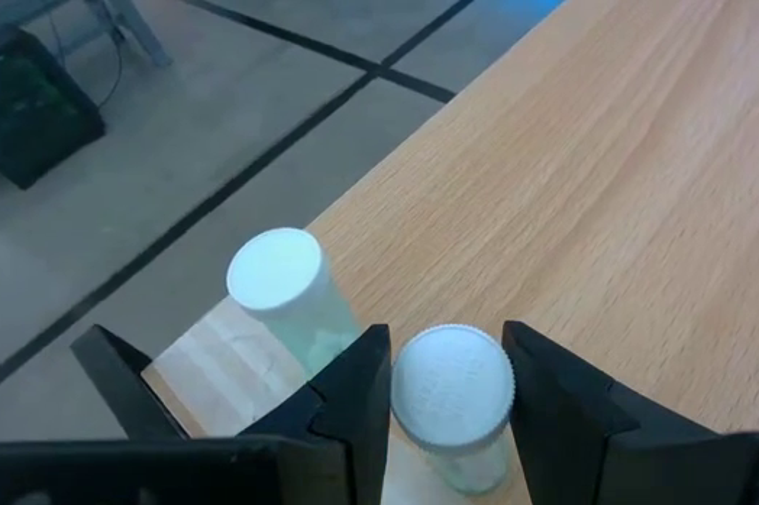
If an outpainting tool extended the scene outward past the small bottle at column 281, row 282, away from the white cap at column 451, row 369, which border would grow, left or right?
Left.
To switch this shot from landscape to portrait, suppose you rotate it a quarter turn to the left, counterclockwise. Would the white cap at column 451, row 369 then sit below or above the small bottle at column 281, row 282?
Above.
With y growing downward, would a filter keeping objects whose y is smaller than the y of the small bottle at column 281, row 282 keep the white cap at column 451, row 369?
No.
